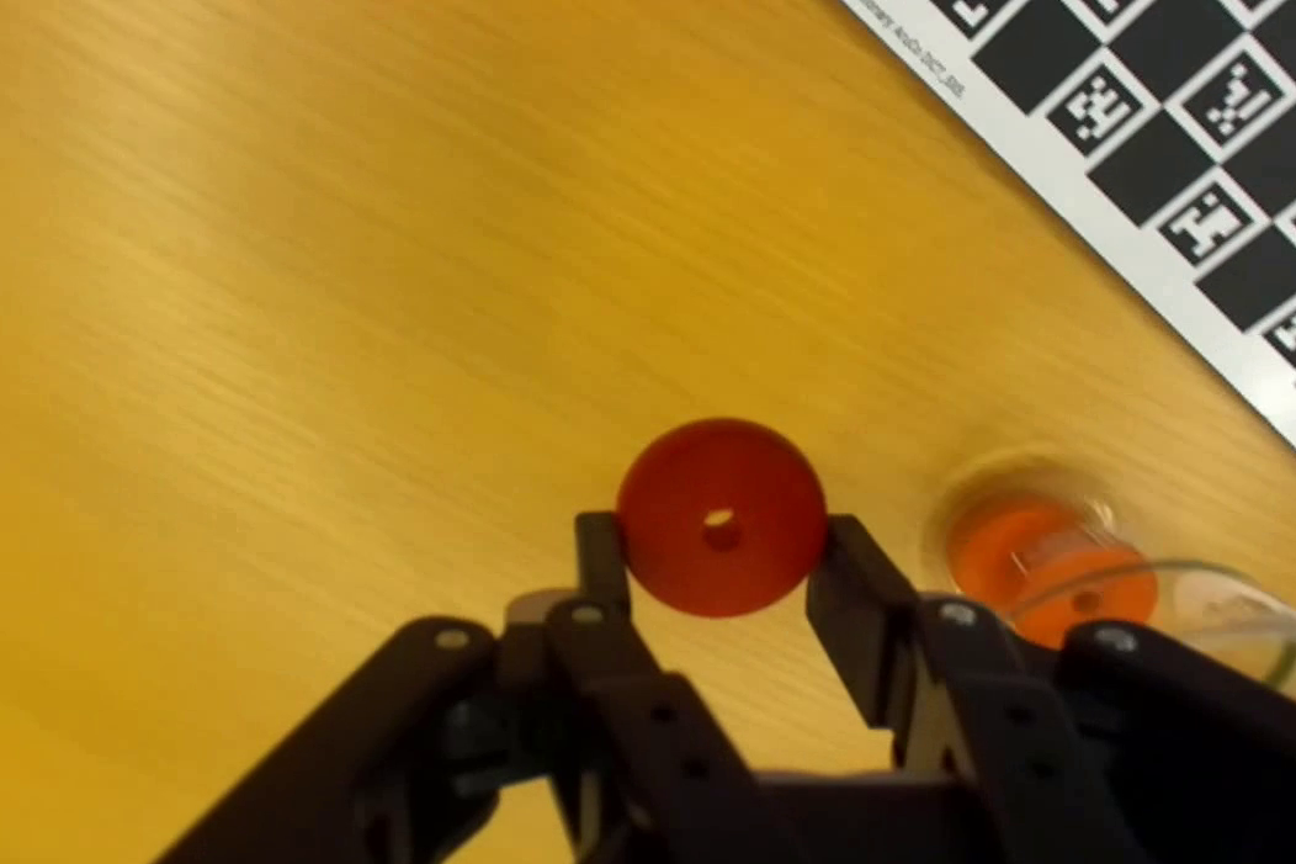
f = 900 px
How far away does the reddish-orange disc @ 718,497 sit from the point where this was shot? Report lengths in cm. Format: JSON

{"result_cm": 15}

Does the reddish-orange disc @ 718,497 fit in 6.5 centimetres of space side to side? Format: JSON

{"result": true}

